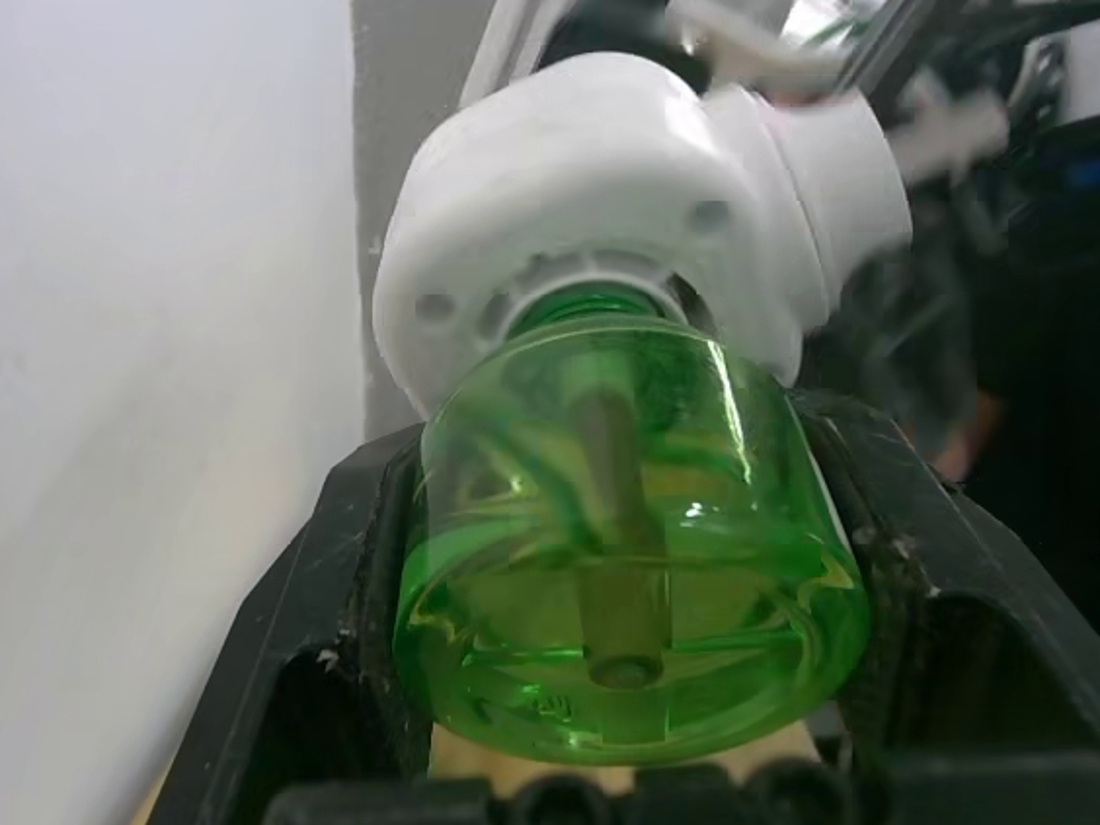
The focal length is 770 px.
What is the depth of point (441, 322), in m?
0.097
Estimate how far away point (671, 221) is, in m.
0.091
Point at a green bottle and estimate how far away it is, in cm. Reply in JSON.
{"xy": [632, 591], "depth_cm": 6.8}
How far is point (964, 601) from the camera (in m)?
0.062
